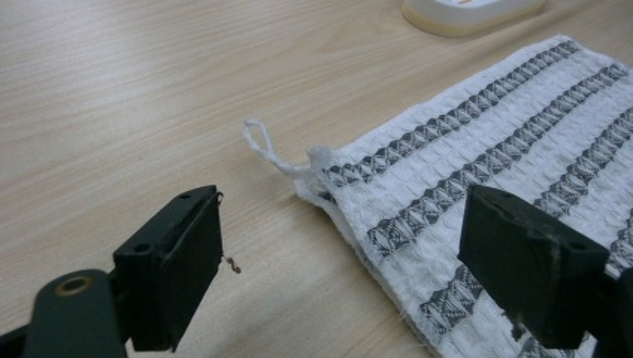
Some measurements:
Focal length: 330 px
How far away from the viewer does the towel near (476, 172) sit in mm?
178 mm
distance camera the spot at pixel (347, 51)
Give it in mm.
237 mm
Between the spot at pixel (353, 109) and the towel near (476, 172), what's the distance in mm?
80 mm
